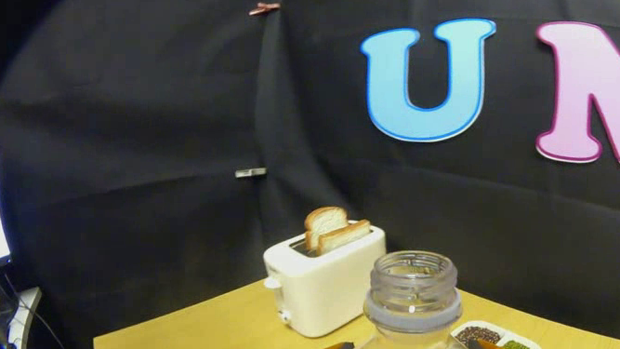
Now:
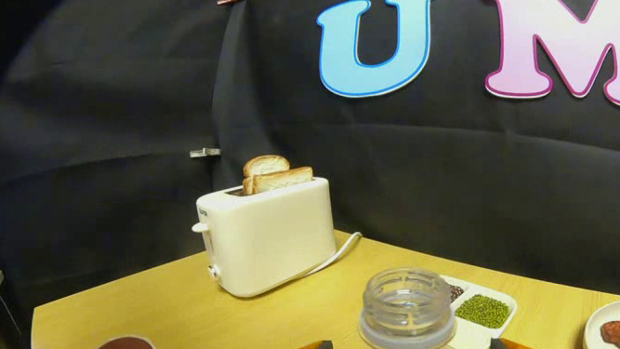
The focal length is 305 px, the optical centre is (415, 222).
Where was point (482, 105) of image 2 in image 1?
[531, 164]
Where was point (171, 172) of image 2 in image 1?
[216, 193]
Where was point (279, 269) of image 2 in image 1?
[341, 313]
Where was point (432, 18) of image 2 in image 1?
[486, 61]
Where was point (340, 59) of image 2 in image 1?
[390, 97]
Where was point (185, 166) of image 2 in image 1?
[230, 186]
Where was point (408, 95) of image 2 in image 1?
[460, 145]
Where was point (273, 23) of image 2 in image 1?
[313, 41]
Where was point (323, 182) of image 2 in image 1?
[379, 235]
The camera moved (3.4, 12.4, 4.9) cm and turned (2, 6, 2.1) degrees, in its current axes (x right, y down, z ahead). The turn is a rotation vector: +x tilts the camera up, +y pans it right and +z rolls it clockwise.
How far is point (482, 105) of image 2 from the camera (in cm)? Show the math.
In image 1: (531, 164)
Lens distortion: too large to triangulate
Depth ≈ 48.3 cm
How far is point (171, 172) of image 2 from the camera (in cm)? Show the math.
In image 1: (216, 193)
Lens distortion: too large to triangulate
Depth ≈ 79.9 cm
